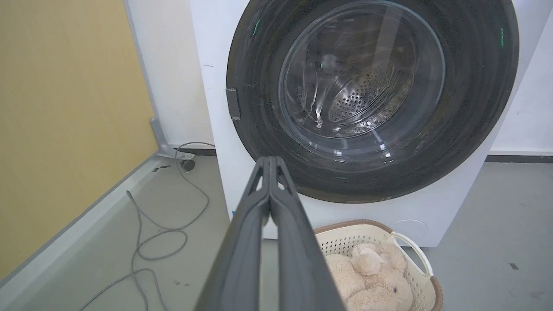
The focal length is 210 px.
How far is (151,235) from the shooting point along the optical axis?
2.373 ft

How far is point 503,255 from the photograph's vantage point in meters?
0.58

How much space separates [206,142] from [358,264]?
91.6cm

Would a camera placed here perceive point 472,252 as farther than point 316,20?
Yes

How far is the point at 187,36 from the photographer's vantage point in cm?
86.9

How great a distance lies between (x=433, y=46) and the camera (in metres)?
0.36

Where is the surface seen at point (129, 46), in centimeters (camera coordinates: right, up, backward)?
(-59.8, 42.4, -85.3)

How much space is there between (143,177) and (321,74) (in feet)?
3.23

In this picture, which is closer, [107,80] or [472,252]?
[472,252]

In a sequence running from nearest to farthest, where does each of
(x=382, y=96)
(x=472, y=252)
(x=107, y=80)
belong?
(x=382, y=96), (x=472, y=252), (x=107, y=80)

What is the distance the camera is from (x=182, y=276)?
1.937ft

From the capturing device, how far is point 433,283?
394 millimetres

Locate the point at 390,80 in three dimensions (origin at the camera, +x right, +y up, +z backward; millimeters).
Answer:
(243, 144, -434)

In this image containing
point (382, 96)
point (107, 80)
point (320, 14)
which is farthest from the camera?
point (107, 80)

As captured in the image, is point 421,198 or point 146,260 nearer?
point 421,198

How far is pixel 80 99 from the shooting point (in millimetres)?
685

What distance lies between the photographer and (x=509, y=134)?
0.91 metres

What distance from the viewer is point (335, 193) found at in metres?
0.49

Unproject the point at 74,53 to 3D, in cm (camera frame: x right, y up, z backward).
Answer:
(-63.8, 30.5, -64.3)

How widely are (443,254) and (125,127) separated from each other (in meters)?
1.24

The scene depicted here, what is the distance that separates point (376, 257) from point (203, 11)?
617 millimetres

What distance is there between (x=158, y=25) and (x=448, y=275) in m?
1.32

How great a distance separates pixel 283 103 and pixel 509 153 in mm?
1214
